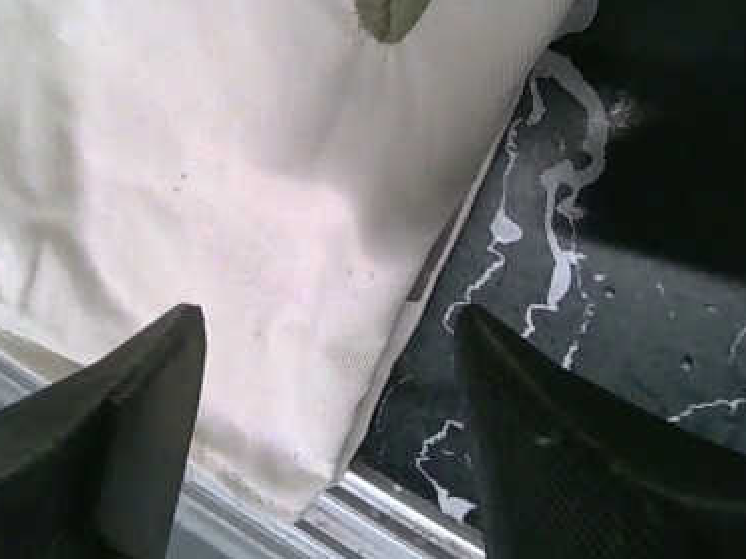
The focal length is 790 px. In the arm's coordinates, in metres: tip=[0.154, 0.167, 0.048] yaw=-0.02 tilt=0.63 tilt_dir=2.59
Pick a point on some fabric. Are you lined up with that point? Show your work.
Fabric: pixel (188, 117)
Where the gripper would land if lowered vertically: (385, 264)
Offset right in the picture ≈ -0.051 m
Offset up in the picture ≈ 0.020 m
Picture right, in the arm's axes = (cos(yaw), sin(yaw)) = (cos(-0.02), sin(-0.02)) = (1.000, -0.020)
Picture up, in the arm's axes = (-sin(yaw), cos(yaw)) = (0.020, 1.000)
Move = offset right × picture right + offset up × picture up = -0.051 × (1.000, -0.020) + 0.020 × (0.020, 1.000) = (-0.051, 0.021) m
Goal = tip + move = (0.154, 0.167) + (-0.051, 0.021) = (0.103, 0.188) m
Length of the move = √((-0.051)² + 0.021²) = 0.055 m
Lined up (within 0.02 m)? 0.055 ≥ 0.02, so no
